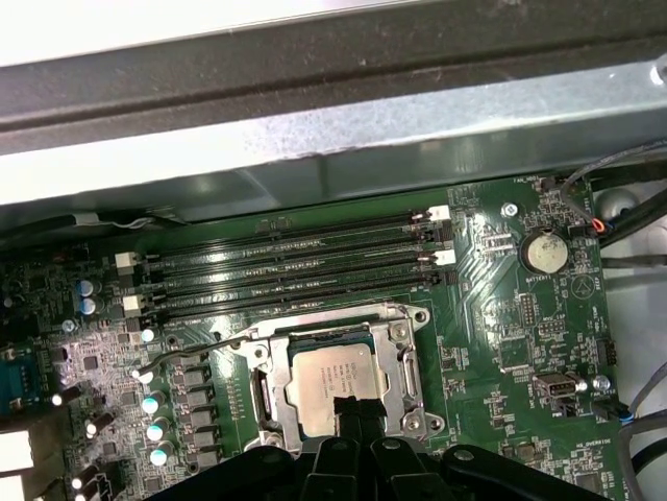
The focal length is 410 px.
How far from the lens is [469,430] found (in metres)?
0.210

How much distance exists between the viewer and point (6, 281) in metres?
0.204

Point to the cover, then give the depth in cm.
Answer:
[403,360], 20.3 cm

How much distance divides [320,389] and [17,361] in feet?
0.498

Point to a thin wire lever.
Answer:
(191,352)

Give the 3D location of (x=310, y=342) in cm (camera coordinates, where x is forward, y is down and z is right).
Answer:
(20.4, 4.3, -1.2)

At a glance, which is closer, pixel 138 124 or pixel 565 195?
pixel 138 124

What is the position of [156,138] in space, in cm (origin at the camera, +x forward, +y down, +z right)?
(5.8, -1.7, -2.5)

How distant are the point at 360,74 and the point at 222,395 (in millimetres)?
189

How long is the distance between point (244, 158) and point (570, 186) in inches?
7.78

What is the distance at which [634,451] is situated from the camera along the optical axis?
0.219 m

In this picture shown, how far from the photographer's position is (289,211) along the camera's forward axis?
204mm

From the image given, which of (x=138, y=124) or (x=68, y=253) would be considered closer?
(x=138, y=124)

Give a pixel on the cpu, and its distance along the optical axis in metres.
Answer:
(331, 381), 0.200 metres

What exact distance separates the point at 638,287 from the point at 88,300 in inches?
11.36

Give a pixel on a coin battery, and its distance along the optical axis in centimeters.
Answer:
(542, 252), 20.2 centimeters

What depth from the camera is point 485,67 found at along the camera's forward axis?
5.8 cm

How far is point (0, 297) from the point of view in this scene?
201mm

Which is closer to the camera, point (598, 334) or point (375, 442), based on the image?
point (375, 442)

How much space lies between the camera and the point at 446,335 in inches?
8.21

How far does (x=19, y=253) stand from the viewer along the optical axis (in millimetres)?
206
